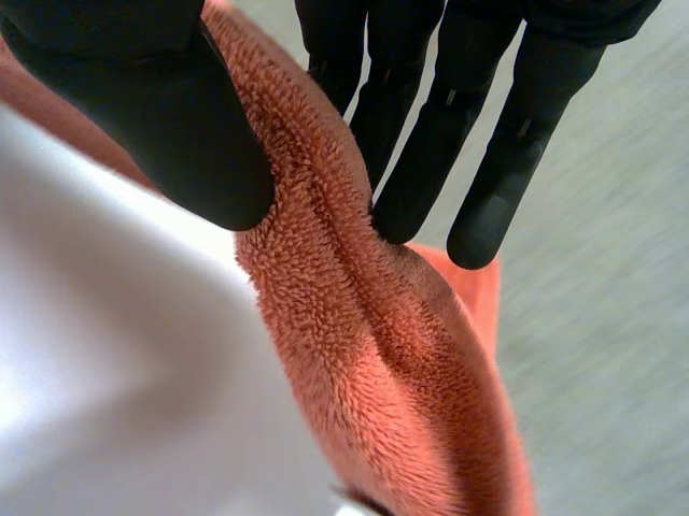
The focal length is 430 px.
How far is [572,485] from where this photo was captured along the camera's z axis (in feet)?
1.67

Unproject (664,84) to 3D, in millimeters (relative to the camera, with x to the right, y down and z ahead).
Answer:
(350, -184, 454)

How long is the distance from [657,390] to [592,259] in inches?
6.36

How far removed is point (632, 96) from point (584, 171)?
9.2 cm

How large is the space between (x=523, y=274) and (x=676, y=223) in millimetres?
163

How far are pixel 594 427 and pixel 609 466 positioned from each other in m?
0.05

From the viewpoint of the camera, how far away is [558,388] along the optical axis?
50.3 cm

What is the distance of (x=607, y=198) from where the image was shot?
467 mm

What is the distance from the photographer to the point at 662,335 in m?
0.46

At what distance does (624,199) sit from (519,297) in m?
0.16

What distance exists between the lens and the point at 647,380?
46.9 centimetres

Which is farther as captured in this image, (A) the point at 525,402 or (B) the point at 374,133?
(A) the point at 525,402

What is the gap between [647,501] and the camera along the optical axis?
481 millimetres

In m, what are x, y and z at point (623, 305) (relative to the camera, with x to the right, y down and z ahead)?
(0.317, 0.058, 0.470)

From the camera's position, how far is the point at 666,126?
0.45 meters

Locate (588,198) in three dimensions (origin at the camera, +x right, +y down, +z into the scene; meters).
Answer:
(0.278, -0.063, 0.472)

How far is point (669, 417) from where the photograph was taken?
46.6 cm

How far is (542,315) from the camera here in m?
0.50

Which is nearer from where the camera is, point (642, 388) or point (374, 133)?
point (374, 133)

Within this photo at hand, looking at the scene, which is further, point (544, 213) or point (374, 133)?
point (544, 213)

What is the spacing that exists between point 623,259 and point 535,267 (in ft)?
0.30
